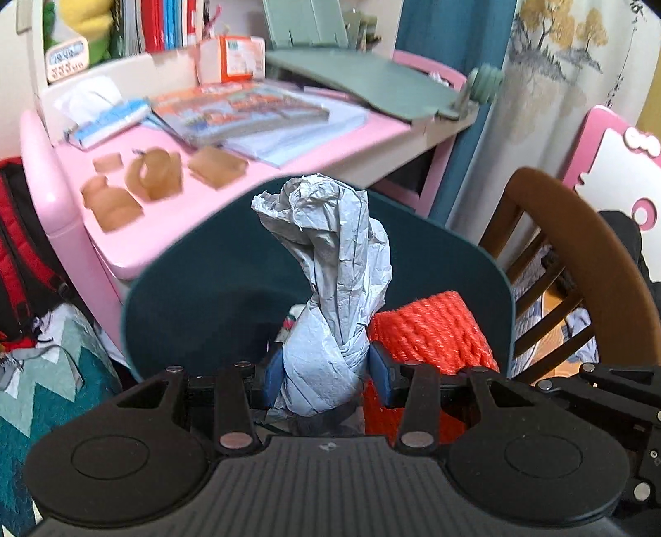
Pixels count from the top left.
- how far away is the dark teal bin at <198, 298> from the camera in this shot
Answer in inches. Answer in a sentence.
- I'd estimate 8.5 inches.
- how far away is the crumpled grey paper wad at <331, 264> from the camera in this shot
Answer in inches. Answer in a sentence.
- I'd estimate 4.9 inches.
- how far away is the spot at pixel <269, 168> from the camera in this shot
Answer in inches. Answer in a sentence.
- I'd estimate 10.3 inches.
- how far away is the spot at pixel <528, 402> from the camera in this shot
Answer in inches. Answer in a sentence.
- I'd estimate 2.6 inches.
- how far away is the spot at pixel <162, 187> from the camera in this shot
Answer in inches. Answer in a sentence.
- I'd estimate 8.2 inches.
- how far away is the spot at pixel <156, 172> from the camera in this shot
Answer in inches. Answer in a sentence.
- I'd estimate 8.0 inches.
